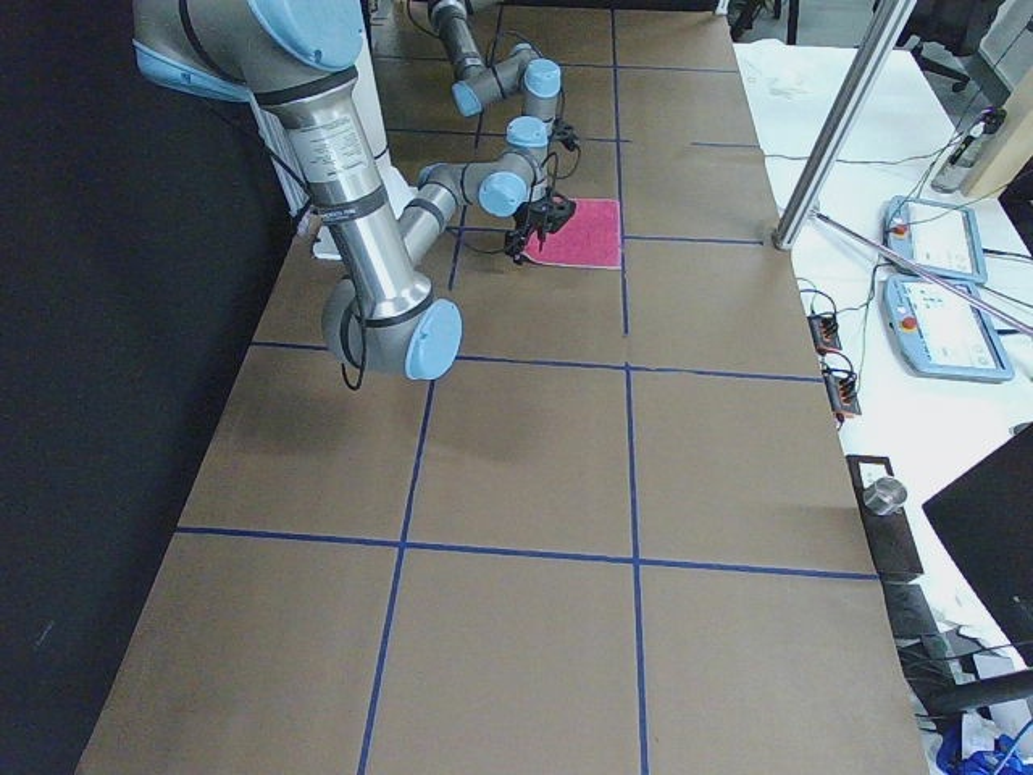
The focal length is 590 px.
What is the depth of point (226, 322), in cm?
136.1
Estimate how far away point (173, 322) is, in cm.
113.3
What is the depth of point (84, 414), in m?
0.915
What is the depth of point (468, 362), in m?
1.240
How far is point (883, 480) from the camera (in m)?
1.099
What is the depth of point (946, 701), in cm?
94.9
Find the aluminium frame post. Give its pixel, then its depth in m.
(880, 58), 1.049 m
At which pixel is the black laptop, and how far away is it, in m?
(985, 519), 0.880 m
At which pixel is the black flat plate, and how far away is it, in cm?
(891, 538), 106.6 cm
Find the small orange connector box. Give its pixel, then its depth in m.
(823, 326), 1.377 m
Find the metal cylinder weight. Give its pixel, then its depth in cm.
(883, 496), 107.9 cm
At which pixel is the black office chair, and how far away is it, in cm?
(959, 26), 297.1 cm
